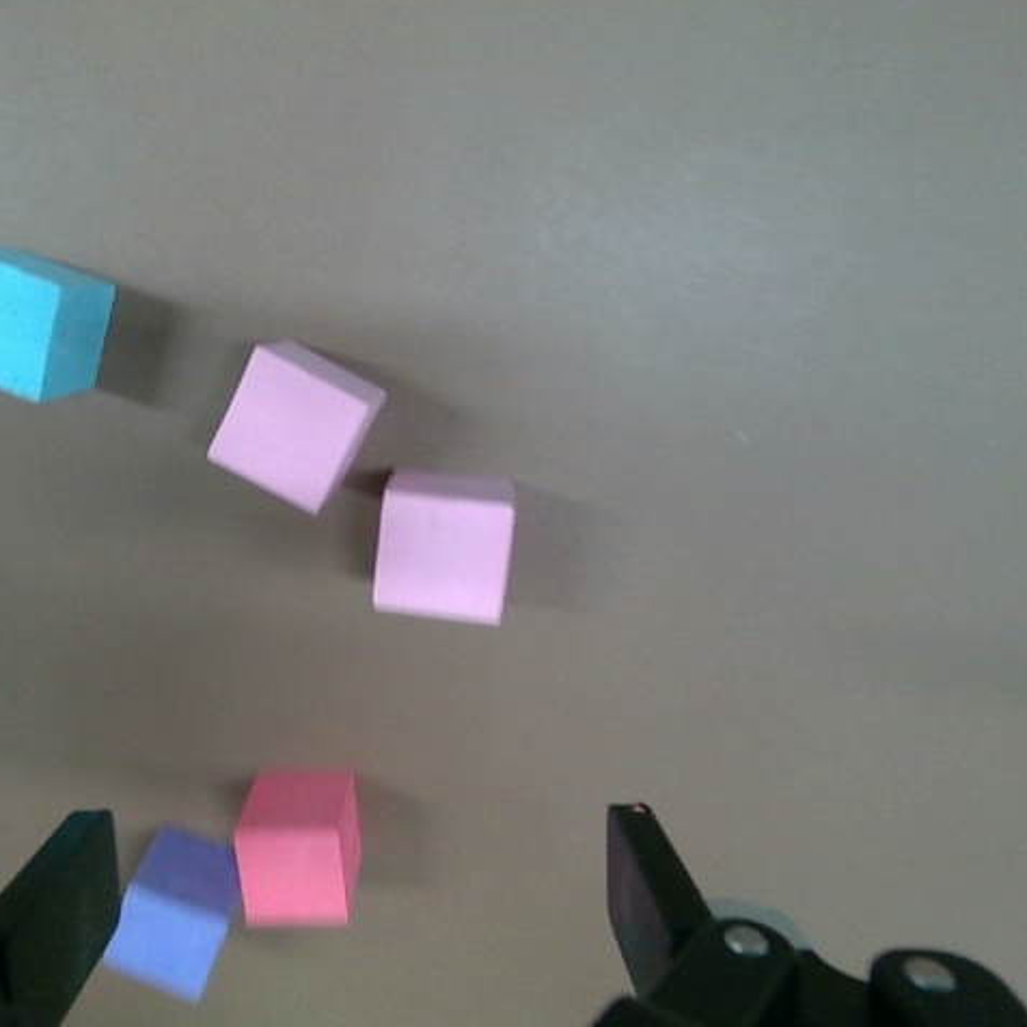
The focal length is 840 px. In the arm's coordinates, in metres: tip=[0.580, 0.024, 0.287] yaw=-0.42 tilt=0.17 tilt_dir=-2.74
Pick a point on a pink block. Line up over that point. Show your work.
Pink block: pixel (296, 421)
Where the gripper would land: (451, 515)
Gap right in the picture: about -0.072 m
Gap up in the picture: about 0.046 m
Picture right, in the arm's axes = (cos(yaw), sin(yaw)) = (cos(-0.42), sin(-0.42)) = (0.913, -0.408)
Picture up, in the arm's axes = (-sin(yaw), cos(yaw)) = (0.408, 0.913)
Move = gap right * picture right + gap up * picture up = -0.072 * (0.913, -0.408) + 0.046 * (0.408, 0.913) = (-0.047, 0.071) m
Goal = tip + move = (0.580, 0.024) + (-0.047, 0.071) = (0.533, 0.095) m
Length of the move = sqrt((-0.047)^2 + 0.071^2) = 0.085 m
Already lined up (within 0.02 m)? 0.085 >= 0.02, so no
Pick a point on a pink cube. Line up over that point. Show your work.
Pink cube: pixel (445, 540)
Where the gripper would land: (451, 515)
Gap right in the picture: about -0.003 m
Gap up in the picture: about -0.012 m
Picture right, in the arm's axes = (cos(yaw), sin(yaw)) = (cos(-0.42), sin(-0.42)) = (0.913, -0.408)
Picture up, in the arm's axes = (-sin(yaw), cos(yaw)) = (0.408, 0.913)
Move = gap right * picture right + gap up * picture up = -0.003 * (0.913, -0.408) + (-0.012) * (0.408, 0.913) = (-0.008, -0.010) m
Goal = tip + move = (0.580, 0.024) + (-0.008, -0.010) = (0.572, 0.014) m
Length of the move = sqrt((-0.008)^2 + (-0.010)^2) = 0.013 m
Already lined up (within 0.02 m)? 0.013 < 0.02, so yes
